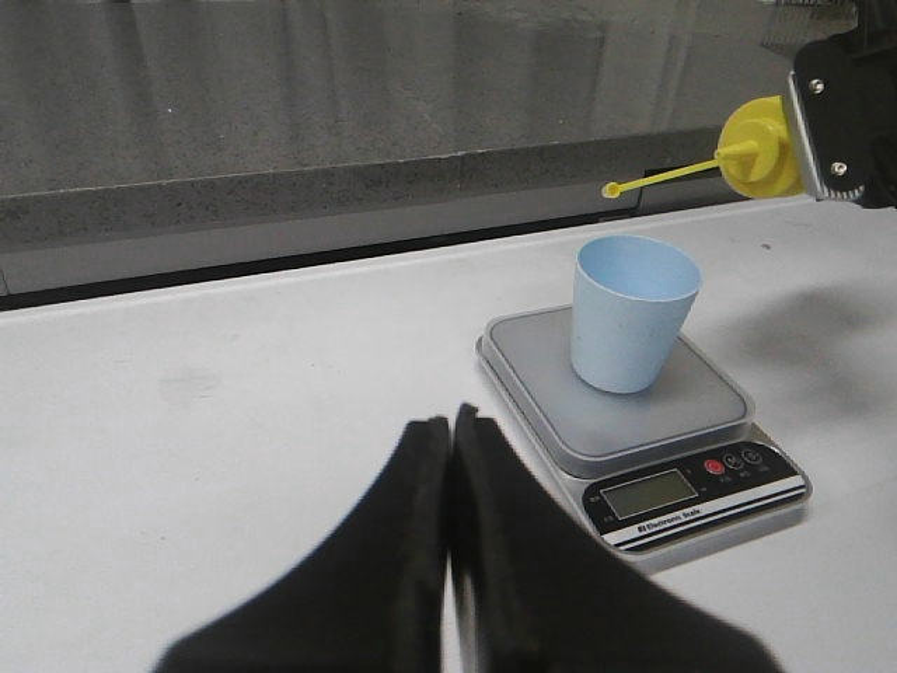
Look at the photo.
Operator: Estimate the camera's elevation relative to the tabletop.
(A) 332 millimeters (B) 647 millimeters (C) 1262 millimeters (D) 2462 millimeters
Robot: (A)
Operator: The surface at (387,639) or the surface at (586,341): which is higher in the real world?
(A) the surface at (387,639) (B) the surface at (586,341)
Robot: (A)
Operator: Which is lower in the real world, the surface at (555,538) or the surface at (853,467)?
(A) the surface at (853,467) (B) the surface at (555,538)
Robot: (A)
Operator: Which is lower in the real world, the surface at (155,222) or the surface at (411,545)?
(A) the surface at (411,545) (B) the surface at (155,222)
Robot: (B)
